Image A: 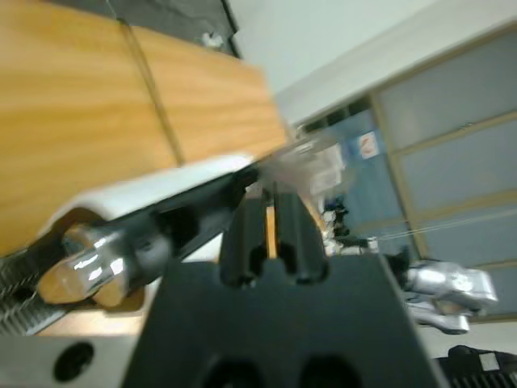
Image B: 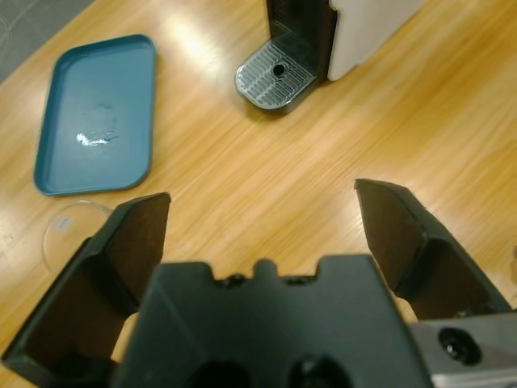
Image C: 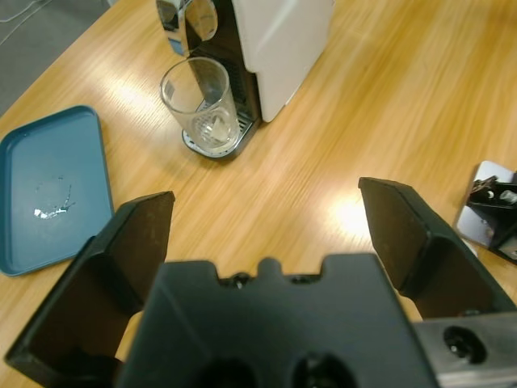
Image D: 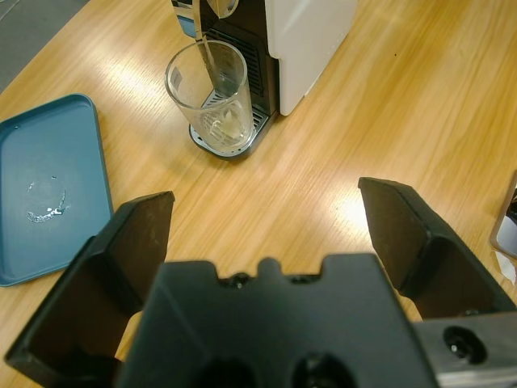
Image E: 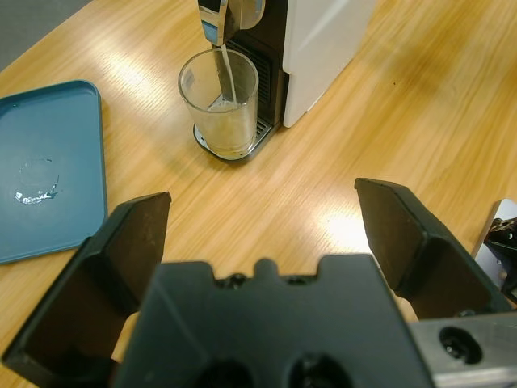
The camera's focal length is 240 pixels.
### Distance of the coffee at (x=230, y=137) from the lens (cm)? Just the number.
25.5

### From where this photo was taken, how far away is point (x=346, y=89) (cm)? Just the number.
35.0

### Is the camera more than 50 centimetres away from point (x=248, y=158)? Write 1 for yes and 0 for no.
0

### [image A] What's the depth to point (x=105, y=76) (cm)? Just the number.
38.5

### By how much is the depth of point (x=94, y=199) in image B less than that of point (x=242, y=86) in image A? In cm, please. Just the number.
43.3

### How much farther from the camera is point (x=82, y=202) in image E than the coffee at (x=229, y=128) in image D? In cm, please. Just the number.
5.4

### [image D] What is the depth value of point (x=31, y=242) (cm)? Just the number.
29.7

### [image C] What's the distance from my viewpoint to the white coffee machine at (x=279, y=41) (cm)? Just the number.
25.2

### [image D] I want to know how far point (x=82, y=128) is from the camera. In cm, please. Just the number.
33.2

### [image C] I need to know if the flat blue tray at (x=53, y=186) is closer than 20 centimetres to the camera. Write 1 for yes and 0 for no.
0

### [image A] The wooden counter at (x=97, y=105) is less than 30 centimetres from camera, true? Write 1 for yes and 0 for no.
0

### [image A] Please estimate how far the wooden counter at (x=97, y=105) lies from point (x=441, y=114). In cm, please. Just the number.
238.5

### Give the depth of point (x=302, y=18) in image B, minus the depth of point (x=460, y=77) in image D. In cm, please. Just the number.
-7.8

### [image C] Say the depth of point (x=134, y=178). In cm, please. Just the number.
34.5

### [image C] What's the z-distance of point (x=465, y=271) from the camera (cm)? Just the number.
6.5

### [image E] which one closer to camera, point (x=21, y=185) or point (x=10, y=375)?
point (x=10, y=375)

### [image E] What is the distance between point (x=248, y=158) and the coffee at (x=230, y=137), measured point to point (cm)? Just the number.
4.9

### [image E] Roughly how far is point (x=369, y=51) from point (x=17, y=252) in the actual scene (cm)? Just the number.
55.2

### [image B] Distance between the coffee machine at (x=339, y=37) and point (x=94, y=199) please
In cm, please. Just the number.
34.7

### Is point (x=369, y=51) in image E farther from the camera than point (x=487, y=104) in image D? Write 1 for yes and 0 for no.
1

